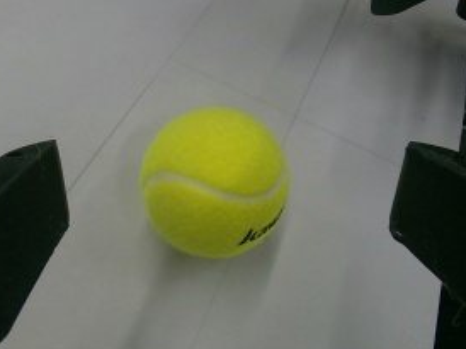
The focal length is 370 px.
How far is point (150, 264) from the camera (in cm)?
18.1
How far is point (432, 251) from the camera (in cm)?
8.1
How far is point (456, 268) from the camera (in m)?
0.075
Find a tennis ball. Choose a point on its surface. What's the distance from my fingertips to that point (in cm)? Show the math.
Where the fingertips would meet: at (222, 174), depth: about 10.8 cm
Tennis ball: at (215, 169), depth: about 13.9 cm
Ahead = object depth - fingertip depth = 13.9 - 10.8 = 3.1 cm
Right of the fingertips: about -0.1 cm
Down from the fingertips: about -0.3 cm
Total distance = sqrt(ahead^2 + right^2 + down^2) = sqrt(3.1^2 + (-0.1)^2 + (-0.3)^2) = 3.1 cm
